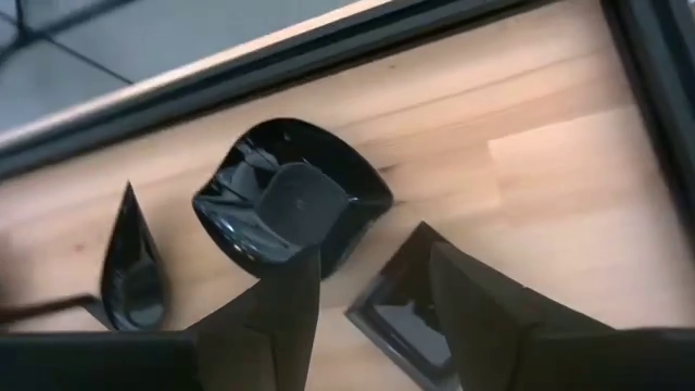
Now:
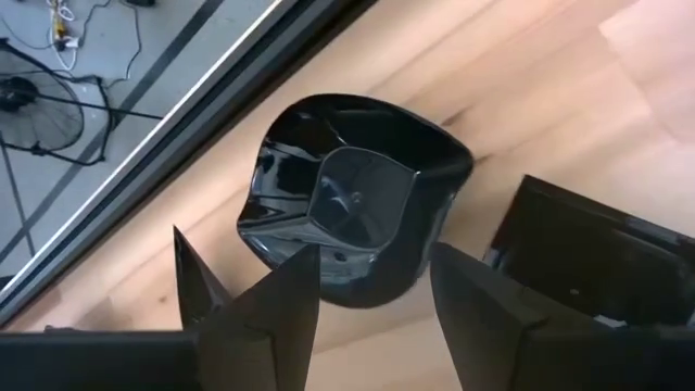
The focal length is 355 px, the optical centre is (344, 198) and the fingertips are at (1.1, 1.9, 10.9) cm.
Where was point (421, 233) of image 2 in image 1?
[343, 243]
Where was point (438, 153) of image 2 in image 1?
[370, 189]
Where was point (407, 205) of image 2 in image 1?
[337, 220]
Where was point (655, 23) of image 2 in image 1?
[517, 151]
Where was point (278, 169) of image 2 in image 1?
[244, 164]
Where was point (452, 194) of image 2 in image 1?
[371, 221]
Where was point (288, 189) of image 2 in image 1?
[245, 181]
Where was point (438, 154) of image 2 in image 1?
[370, 190]
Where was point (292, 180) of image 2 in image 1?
[251, 176]
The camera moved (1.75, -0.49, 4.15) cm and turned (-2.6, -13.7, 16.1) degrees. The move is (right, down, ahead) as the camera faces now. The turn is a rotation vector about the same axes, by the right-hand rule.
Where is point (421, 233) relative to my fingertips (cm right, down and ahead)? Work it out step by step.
Match in image 1: (343, 243)
Lens distortion: small
Without the rotation = (343, 243) rotated by (2.6, 13.7, -16.1) degrees = (439, 214)
Parallax in y = 214 - 233 = -19 px
Pixels from centre = 214 - 198 = 16 px
Depth = (focal length * move down - pixels from centre * move ahead) / parallax = (355 * (-0.49) - 16 * 4.15) / (-19) = (-173.95 - 66.4) / (-19) = -240.35 / (-19) = 12.7 cm
Right of the camera = (x - centre x) * depth / focal length = (421 - 344) * 12.7 / 355 = 2.8 cm
Down from the camera = (y - centre y) * depth / focal length = (233 - 198) * 12.7 / 355 = 1.3 cm
From the fingertips = (right, down, depth) - fingertips = (2.8, 1.3, 12.7) - (1.1, 1.9, 10.9) = (1.7, -0.6, 1.8) cm
Between the fingers? no
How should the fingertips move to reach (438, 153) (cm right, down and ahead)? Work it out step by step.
Match in image 1: (370, 189)
Lens distortion: small
Without the rotation = (370, 189) rotated by (2.6, 13.7, -16.1) degrees = (452, 153)
Parallax in x = 452 - 438 = 14 px
Pixels from centre = 452 - 344 = 108 px
Depth = (focal length * move right - pixels from centre * move ahead) / parallax = (355 * 1.75 - 108 * 4.15) / 14 = (621.25 - 448.2) / 14 = 173.05 / 14 = 12.4 cm
Right of the camera = (x - centre x) * depth / focal length = (438 - 344) * 12.4 / 355 = 3.3 cm
Down from the camera = (y - centre y) * depth / focal length = (153 - 198) * 12.4 / 355 = -1.6 cm
From the fingertips = (right, down, depth) - fingertips = (3.3, -1.6, 12.4) - (1.1, 1.9, 10.9) = (2.2, -3.5, 1.5) cm
Between the fingers? no
